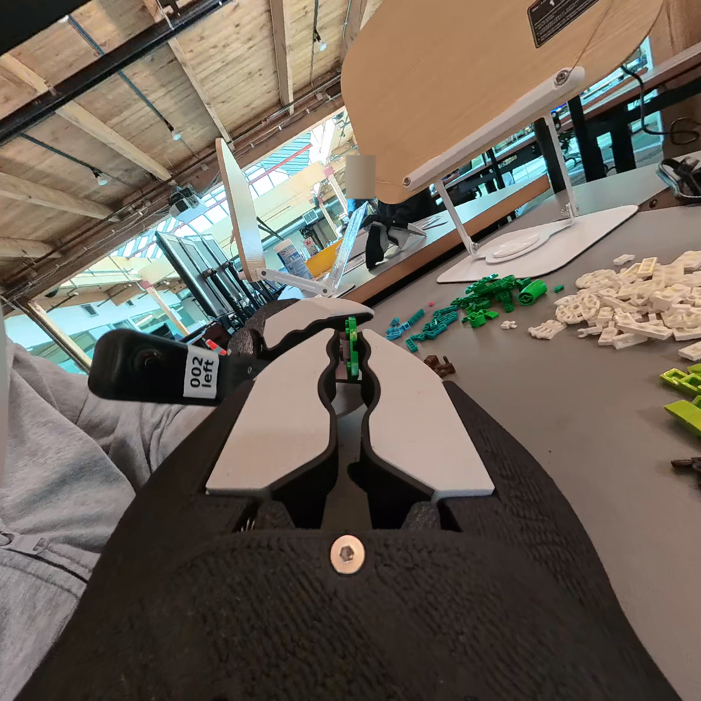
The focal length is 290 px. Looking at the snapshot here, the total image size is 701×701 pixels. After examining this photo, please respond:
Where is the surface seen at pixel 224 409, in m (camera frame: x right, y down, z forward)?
(-0.036, 0.017, 0.084)

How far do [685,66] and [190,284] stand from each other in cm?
197.4

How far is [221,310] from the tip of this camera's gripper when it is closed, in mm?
1025

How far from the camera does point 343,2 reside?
3918 millimetres

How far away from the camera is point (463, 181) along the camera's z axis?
2651 mm

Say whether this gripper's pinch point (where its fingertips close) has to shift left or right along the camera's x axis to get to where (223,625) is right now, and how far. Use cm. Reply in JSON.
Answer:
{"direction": "left", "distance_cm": 1.8}

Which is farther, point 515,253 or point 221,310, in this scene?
point 221,310

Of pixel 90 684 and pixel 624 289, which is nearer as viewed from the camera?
pixel 90 684

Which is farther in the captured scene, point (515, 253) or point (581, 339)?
point (515, 253)

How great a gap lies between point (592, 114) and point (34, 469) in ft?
7.49

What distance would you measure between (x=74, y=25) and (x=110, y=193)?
285.9cm

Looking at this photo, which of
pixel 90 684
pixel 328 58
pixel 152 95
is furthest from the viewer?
pixel 328 58

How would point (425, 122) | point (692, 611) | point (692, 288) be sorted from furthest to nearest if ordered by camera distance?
point (425, 122) > point (692, 288) > point (692, 611)

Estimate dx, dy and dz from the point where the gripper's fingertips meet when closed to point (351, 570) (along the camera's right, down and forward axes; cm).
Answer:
(0.1, 4.6, -9.3)

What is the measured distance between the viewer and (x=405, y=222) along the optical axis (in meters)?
0.70

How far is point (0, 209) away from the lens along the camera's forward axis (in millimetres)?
3596

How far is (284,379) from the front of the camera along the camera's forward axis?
0.313 ft

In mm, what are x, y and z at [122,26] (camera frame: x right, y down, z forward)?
(-2054, -2927, 2653)

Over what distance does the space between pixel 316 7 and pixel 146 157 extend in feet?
9.97

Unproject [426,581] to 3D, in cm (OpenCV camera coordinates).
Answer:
(1.2, 3.7, 4.7)

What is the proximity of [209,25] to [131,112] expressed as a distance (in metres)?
1.40

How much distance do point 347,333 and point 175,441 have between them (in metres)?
0.29

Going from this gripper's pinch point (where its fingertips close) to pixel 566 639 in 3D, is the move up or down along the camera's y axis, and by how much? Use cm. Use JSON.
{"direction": "down", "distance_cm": 4.9}

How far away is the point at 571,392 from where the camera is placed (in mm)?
182

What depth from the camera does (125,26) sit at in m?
2.67

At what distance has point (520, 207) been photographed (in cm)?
61.3

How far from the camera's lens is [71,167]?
3.86 metres
